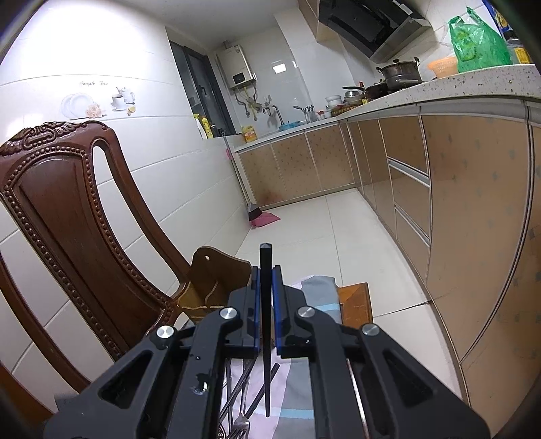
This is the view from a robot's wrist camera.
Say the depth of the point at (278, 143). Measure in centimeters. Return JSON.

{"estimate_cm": 209.0}

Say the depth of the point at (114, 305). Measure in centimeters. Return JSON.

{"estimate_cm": 29.0}

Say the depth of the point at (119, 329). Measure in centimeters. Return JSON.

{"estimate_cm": 27.6}

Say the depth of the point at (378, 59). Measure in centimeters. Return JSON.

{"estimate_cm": 115.0}

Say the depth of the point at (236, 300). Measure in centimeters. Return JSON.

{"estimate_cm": 9.1}

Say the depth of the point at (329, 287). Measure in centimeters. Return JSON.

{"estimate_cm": 39.9}

